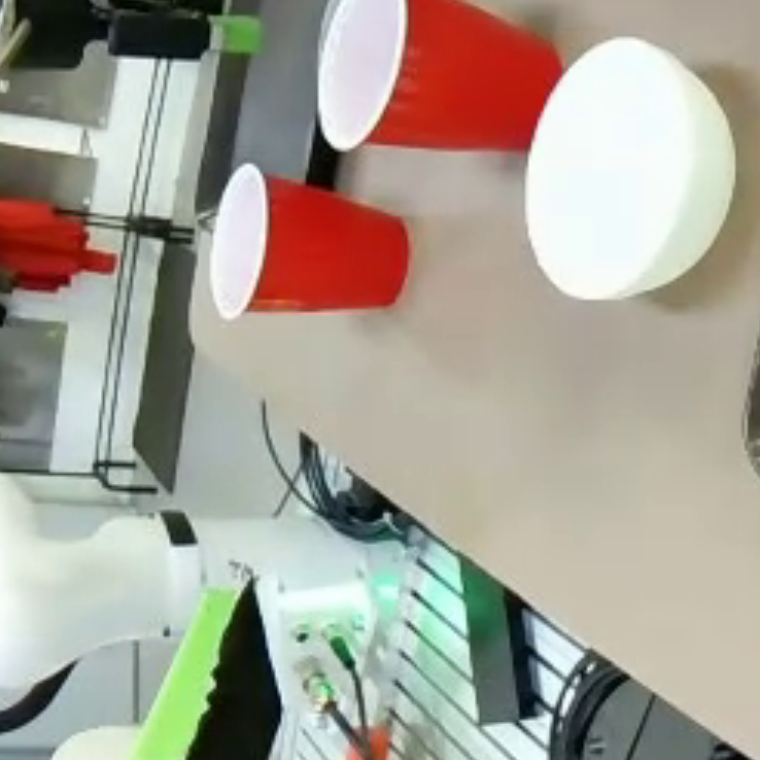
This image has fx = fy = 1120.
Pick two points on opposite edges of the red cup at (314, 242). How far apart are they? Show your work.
Actual span: about 13.0 cm
Edges: (211, 242), (406, 242)
Apparent span = 406 - 211 = 195 px
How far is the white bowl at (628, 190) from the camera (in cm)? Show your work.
Actual span: about 10.7 cm
Edges: (630, 41), (630, 295)
Apparent span = 295 - 41 = 254 px
Depth = focal length * actual span / apparent span = 1120 * 10.7 / 254 = 47.2 cm
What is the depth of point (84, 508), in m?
4.256
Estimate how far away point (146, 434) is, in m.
4.242
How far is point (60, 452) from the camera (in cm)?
418.9
